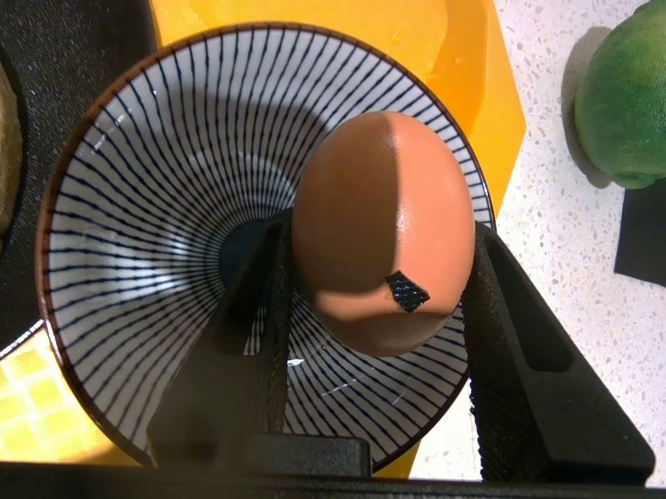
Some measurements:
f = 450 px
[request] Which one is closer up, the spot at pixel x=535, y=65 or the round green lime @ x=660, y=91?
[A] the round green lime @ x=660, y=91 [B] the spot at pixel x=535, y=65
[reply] A
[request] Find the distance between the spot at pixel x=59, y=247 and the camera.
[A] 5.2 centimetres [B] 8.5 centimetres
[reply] B
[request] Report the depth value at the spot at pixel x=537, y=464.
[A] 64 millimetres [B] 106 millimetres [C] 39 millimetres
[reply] A
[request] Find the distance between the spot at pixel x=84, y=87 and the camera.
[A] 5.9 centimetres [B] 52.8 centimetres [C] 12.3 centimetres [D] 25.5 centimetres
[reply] C
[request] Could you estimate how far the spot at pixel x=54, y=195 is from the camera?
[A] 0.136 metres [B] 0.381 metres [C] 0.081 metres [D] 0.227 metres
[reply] C
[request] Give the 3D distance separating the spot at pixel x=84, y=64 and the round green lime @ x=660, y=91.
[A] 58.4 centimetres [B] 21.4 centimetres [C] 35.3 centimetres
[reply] B
